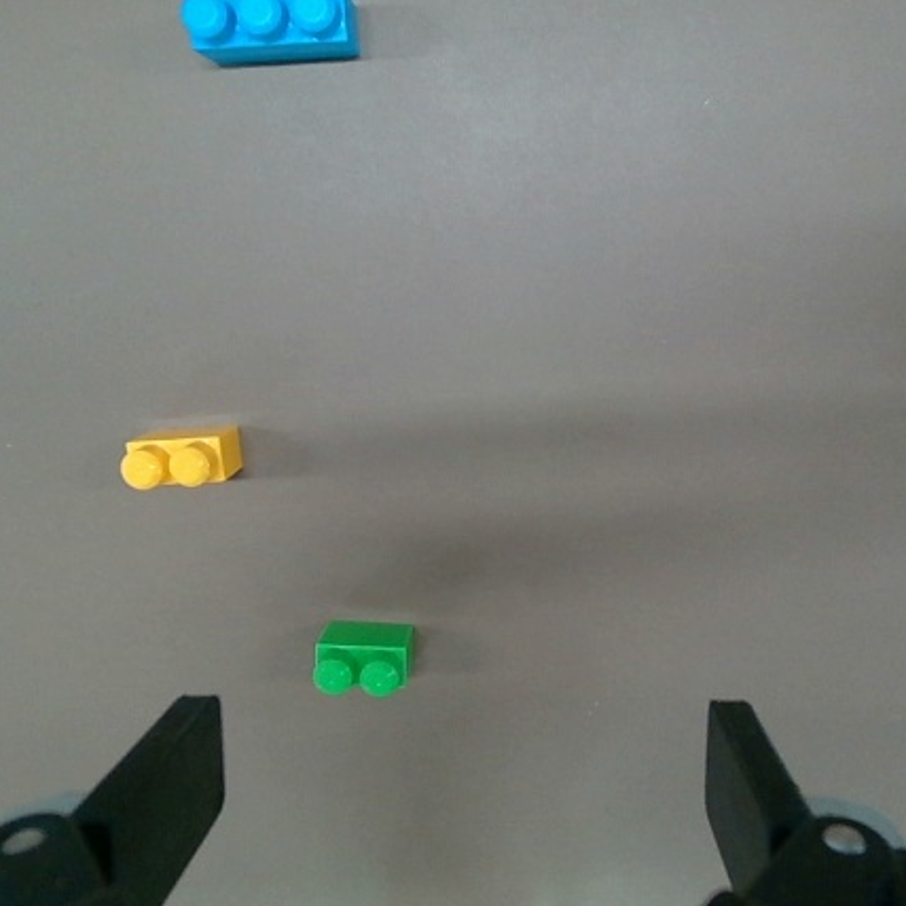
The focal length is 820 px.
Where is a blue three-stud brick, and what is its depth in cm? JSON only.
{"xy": [272, 22], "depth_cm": 47.8}
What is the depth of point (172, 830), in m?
0.129
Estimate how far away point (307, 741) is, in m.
0.618
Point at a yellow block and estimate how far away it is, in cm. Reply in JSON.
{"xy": [180, 458], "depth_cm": 52.6}
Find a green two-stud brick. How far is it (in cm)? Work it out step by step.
Position in the image: (363, 659)
Edges: (314, 656), (411, 661)
Apparent size = √((411 − 314)² + (661 − 656)²) = 97 px
Actual size ≈ 6.7 cm
Distance from the camera = focal length × actual size ÷ apparent size = 820 × 6.7 ÷ 97 = 56.6 cm
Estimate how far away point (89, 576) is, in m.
0.592
